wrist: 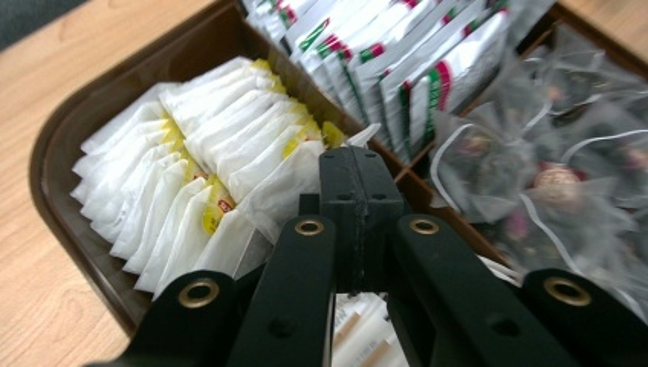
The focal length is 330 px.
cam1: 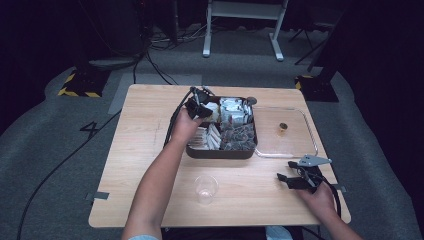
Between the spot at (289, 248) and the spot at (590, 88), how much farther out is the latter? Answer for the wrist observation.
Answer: Around 0.089 metres.
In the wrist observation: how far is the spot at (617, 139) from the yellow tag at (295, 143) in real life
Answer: Around 0.151 metres.
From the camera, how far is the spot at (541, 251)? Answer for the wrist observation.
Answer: Around 0.134 metres.
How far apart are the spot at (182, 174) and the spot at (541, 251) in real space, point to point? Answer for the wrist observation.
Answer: Around 0.167 metres.
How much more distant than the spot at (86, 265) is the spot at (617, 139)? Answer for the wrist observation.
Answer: Around 0.025 metres.
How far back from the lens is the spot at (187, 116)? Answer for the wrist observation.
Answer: Around 0.171 metres.
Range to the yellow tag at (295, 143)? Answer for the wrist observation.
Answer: Around 0.174 metres.
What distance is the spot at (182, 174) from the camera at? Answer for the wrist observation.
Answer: Around 0.167 metres.
